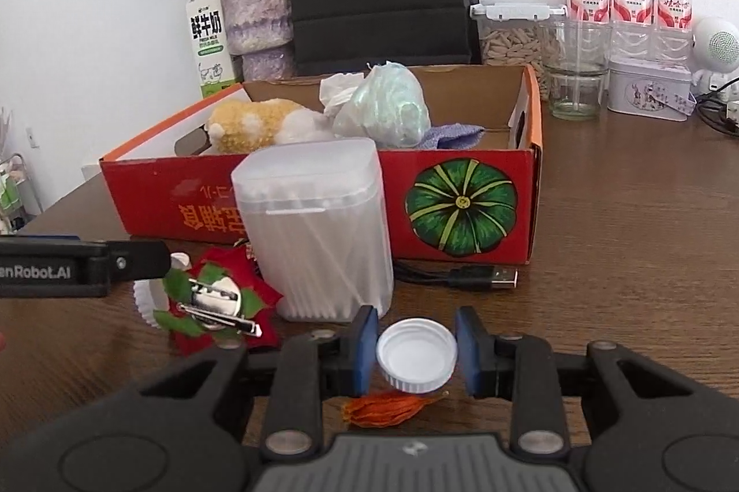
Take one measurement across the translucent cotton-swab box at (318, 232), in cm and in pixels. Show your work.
True size ≈ 6.5 cm
Edges: (250, 240), (387, 225)
Apparent size = √((387 − 250)² + (240 − 225)²) = 138 px
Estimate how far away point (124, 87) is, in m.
0.864
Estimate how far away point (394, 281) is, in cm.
23.9
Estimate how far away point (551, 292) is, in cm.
21.8
